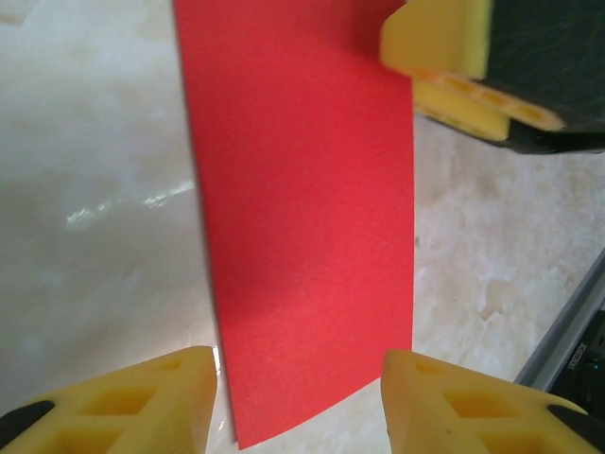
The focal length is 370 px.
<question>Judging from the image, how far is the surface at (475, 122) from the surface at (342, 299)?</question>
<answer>3.6 in or so.</answer>
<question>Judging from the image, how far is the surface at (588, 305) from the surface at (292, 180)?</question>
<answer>16.1 in or so.</answer>
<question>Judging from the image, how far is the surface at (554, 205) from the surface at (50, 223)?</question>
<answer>14.8 in or so.</answer>
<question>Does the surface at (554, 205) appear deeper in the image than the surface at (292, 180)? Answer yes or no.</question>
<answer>Yes</answer>
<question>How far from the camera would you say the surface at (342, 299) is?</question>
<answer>Roughly 6.6 in.</answer>
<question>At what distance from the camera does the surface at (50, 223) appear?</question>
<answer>Around 4.0 in.</answer>
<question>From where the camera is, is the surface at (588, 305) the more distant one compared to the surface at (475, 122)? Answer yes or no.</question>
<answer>Yes</answer>
